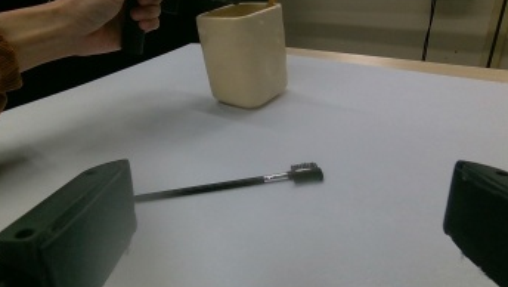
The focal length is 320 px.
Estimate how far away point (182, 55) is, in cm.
65.5
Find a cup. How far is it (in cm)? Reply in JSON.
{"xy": [241, 27], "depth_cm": 34.0}
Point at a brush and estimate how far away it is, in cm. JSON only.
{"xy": [304, 172], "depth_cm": 27.4}
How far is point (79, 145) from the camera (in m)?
0.377
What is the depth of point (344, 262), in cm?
19.9
